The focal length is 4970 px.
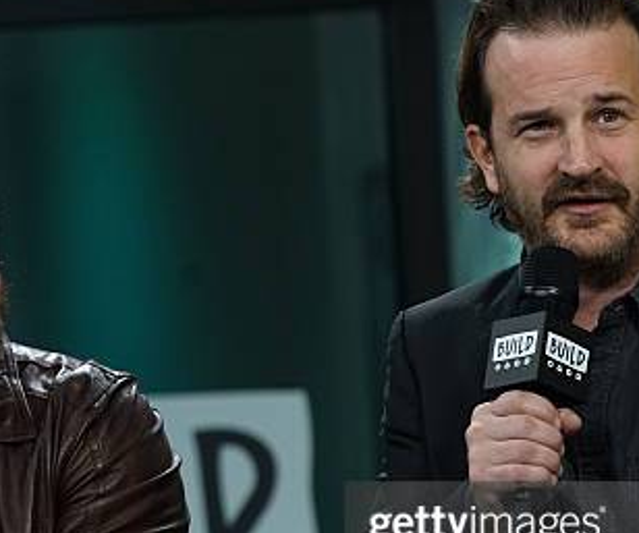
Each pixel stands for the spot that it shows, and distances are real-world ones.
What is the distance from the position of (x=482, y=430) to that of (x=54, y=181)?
5.72 meters

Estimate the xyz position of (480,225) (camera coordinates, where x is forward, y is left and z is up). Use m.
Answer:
(10.56, -0.34, 0.09)

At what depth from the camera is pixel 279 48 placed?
37.0ft

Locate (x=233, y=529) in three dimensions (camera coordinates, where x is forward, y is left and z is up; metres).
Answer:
(10.99, 0.19, -0.58)

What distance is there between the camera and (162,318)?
11.2m

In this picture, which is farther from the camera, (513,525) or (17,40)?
(17,40)

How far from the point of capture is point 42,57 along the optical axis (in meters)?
11.2

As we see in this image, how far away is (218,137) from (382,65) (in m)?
0.42

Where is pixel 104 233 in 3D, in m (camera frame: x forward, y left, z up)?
(11.22, 0.48, 0.08)

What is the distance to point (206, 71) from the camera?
11274mm

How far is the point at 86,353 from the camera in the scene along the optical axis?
11163mm

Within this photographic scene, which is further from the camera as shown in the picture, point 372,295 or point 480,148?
point 372,295

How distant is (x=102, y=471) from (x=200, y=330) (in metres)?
4.22

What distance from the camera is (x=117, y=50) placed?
11248 millimetres

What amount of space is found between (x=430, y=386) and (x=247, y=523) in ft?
14.0

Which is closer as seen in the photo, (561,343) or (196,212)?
(561,343)

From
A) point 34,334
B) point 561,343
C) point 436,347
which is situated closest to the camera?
point 561,343

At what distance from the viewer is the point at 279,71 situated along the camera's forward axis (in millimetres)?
11293

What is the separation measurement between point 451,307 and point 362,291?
4435 millimetres

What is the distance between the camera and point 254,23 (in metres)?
11.2

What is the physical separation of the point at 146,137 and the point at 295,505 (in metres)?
0.92

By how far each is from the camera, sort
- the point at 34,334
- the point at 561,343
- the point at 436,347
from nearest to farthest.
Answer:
1. the point at 561,343
2. the point at 436,347
3. the point at 34,334

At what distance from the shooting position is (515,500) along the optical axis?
5610 millimetres
